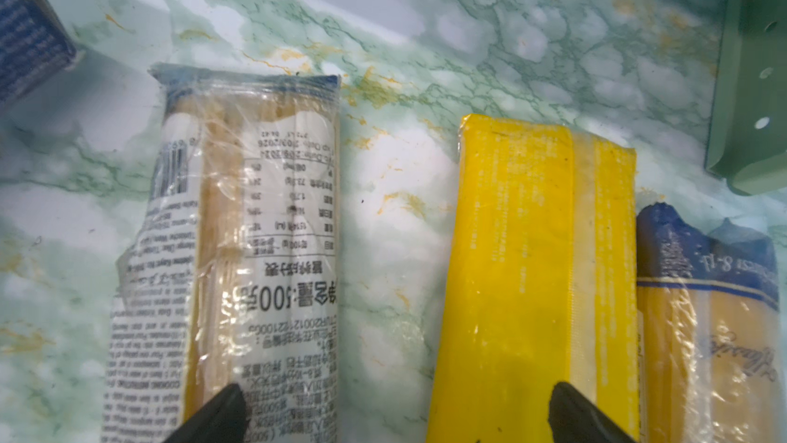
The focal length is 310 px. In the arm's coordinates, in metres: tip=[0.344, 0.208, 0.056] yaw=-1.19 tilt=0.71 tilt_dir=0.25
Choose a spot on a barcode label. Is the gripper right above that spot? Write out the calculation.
Barcode label: pixel (170, 175)
Where the gripper would land: (381, 368)
Error right in the image ~ -0.079 m
Error up in the image ~ 0.068 m
Image right, in the arm's axes = (cos(yaw), sin(yaw)) = (cos(-1.19), sin(-1.19)) = (0.372, -0.928)
Image up, in the arm's axes = (-sin(yaw), cos(yaw)) = (0.928, 0.372)
Move = error right * image right + error up * image up = -0.079 * (0.372, -0.928) + 0.068 * (0.928, 0.372) = (0.034, 0.099) m
Goal = tip + move = (0.344, 0.208) + (0.034, 0.099) = (0.378, 0.307) m
Distance to move = sqrt(0.034**2 + 0.099**2) = 0.105 m
Lined up (within 0.02 m)? 0.105 >= 0.02, so no
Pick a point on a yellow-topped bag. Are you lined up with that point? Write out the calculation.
Yellow-topped bag: pixel (542, 313)
Where the gripper would land: (381, 368)
Error right in the image ~ 0.057 m
Error up in the image ~ 0.022 m
Image right, in the arm's axes = (cos(yaw), sin(yaw)) = (cos(-1.19), sin(-1.19)) = (0.372, -0.928)
Image up, in the arm's axes = (-sin(yaw), cos(yaw)) = (0.928, 0.372)
Move = error right * image right + error up * image up = 0.057 * (0.372, -0.928) + 0.022 * (0.928, 0.372) = (0.042, -0.045) m
Goal = tip + move = (0.344, 0.208) + (0.042, -0.045) = (0.386, 0.163) m
Distance to move = sqrt(0.042**2 + (-0.045)**2) = 0.062 m
Lined up (within 0.02 m)? 0.062 >= 0.02, so no
